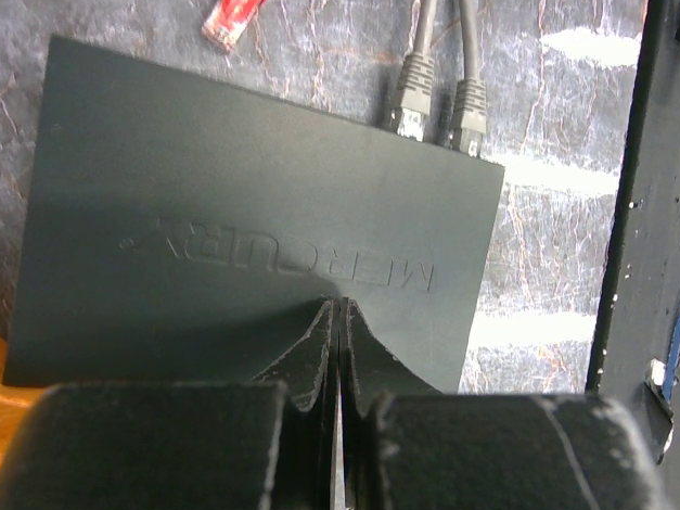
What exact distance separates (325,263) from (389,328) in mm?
37

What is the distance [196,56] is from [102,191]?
61mm

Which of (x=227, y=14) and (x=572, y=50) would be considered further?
(x=572, y=50)

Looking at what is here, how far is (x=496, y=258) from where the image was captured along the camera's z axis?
0.208 m

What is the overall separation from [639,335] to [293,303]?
226mm

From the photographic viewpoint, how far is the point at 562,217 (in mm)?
220

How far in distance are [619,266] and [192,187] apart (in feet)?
0.769

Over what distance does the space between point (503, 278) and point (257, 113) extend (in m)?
0.144

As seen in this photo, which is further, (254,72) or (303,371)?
(254,72)

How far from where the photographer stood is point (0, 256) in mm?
137

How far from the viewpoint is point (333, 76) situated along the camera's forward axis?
0.550 ft

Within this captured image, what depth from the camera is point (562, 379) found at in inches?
9.30

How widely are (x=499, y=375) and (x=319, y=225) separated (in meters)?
0.136

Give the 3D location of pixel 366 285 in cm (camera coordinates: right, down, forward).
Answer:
(1.0, 1.1, 15.7)

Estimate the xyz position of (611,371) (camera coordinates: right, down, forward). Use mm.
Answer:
(162, 70, 249)

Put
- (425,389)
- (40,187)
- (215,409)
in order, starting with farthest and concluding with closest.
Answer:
(40,187) > (425,389) > (215,409)

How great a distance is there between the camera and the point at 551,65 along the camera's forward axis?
0.204 m

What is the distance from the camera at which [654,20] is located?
0.227m

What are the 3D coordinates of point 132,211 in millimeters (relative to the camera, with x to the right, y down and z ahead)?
(-61, -13, 126)

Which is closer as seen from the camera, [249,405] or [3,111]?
[249,405]

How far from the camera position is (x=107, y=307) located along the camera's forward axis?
0.416 ft

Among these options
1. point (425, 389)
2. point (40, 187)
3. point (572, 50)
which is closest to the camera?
point (425, 389)

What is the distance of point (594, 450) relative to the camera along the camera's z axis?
1.20 inches
